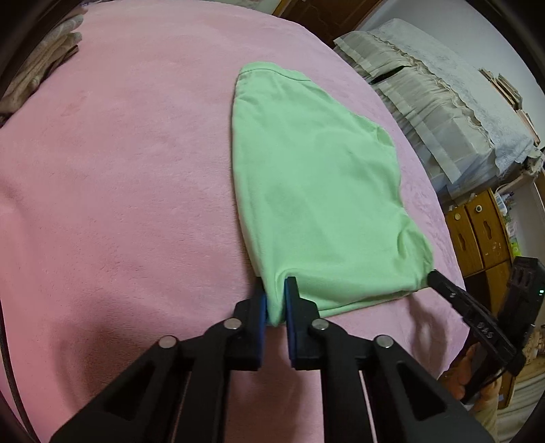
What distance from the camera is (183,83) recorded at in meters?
0.19

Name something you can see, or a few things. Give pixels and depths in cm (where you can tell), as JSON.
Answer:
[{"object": "pink blanket", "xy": [119, 187], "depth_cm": 12.2}, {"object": "light green shirt", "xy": [313, 191], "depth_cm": 18.7}, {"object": "wooden cabinet", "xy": [484, 232]}]

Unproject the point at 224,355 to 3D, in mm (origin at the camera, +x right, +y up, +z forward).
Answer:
(-16, -43, 62)

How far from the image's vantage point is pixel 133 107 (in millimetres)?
150

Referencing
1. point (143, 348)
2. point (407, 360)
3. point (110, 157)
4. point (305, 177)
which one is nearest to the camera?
point (407, 360)

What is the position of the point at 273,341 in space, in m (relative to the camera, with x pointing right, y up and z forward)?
(0.001, -0.073, 0.126)

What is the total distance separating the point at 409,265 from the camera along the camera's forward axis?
0.20 metres

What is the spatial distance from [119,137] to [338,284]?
22.0 centimetres

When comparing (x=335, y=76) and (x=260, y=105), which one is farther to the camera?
(x=335, y=76)

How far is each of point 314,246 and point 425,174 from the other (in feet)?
1.65

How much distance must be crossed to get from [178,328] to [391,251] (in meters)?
0.21

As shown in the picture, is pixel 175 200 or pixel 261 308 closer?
pixel 261 308

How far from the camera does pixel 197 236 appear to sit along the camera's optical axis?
0.14 metres

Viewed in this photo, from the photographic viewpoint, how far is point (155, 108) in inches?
6.35

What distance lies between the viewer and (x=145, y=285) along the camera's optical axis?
10.9 cm

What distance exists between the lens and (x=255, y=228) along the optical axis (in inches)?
5.42

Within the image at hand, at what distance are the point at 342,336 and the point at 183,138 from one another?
18.8cm

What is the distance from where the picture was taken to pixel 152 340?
0.10m
